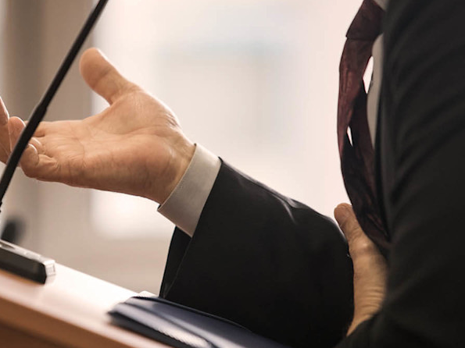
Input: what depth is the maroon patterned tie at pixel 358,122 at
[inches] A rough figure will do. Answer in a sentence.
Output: The distance from the camera to the maroon patterned tie at pixel 358,122 is 34 in.
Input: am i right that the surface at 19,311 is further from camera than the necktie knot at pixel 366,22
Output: no
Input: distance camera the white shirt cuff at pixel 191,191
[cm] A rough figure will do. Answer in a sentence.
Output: From where the picture was taken, the white shirt cuff at pixel 191,191 is about 92 cm away.
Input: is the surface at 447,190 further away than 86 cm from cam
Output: no
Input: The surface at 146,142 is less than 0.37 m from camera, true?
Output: no
